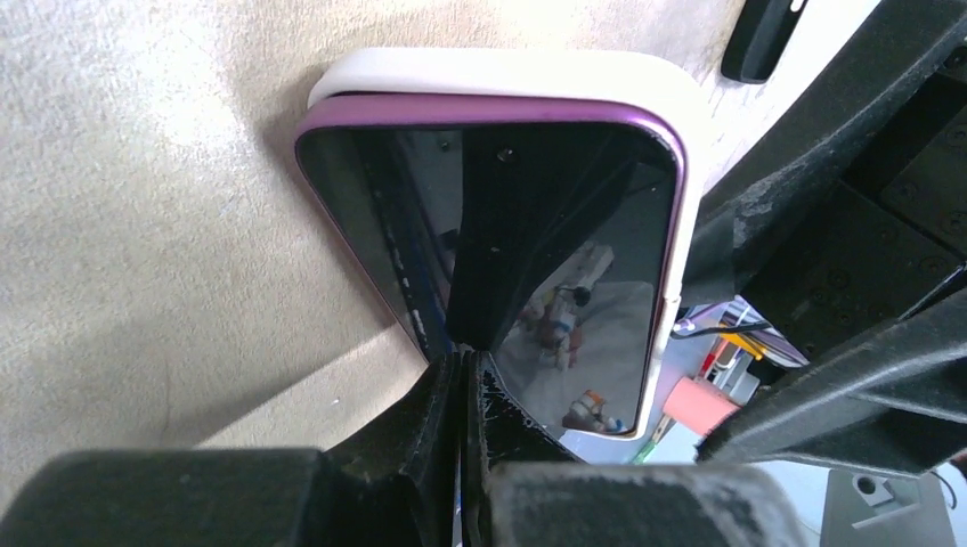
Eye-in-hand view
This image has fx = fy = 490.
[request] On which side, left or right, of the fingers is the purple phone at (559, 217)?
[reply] right
